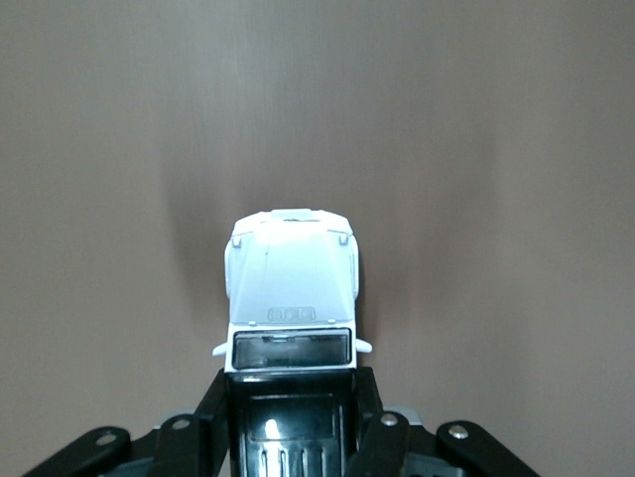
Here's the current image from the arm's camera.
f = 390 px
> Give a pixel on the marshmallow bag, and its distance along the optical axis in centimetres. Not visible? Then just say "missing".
missing
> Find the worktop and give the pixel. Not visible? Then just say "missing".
column 496, row 150
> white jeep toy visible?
Yes
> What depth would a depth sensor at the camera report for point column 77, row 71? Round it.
Roughly 16cm
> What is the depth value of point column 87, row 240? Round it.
Roughly 17cm
